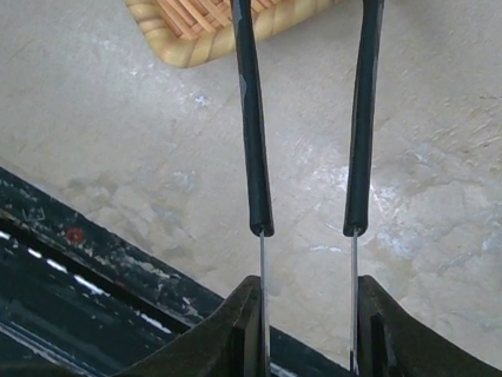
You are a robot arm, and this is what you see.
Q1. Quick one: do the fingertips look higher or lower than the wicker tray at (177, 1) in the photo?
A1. The fingertips are lower in the photo.

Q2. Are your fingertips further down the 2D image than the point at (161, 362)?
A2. No.

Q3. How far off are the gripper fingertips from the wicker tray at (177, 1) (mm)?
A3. The wicker tray at (177, 1) is located 132 millimetres from the end effector's fingertips.

